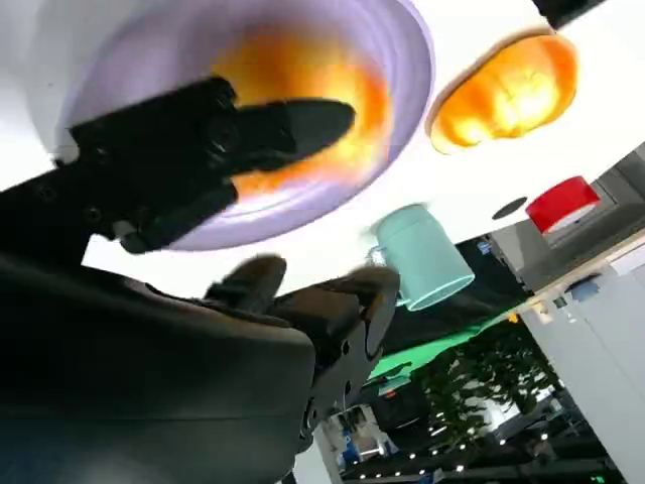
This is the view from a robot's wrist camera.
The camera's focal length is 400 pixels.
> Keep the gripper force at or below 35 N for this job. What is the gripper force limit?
The gripper force limit is 35 N.
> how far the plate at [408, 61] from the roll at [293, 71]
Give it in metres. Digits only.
0.069
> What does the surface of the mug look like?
Plain pale teal, no pattern
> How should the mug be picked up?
Grip it gently by the handle or around its sides, without squeezing too hard.
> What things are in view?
Purple plate, orange bread-like items, mug, red tape roll, black gripper, greenery
